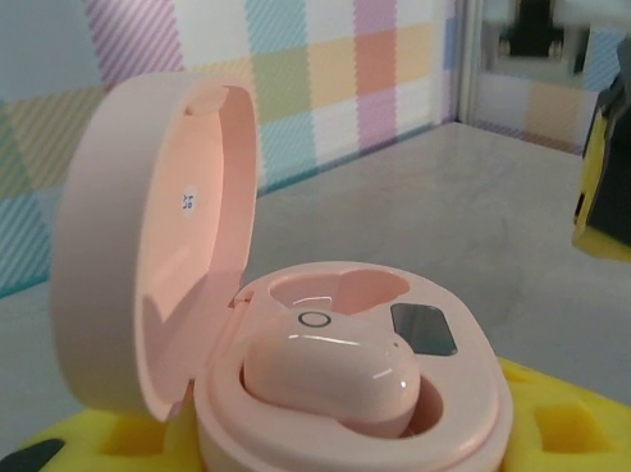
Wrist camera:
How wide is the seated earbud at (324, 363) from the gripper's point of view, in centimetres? 1.2 centimetres
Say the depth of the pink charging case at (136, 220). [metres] 0.046 metres
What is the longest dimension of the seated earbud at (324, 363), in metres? 0.021 metres
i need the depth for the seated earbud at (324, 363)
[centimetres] 5.5 centimetres
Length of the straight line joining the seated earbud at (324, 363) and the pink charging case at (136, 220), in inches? 1.0 inches
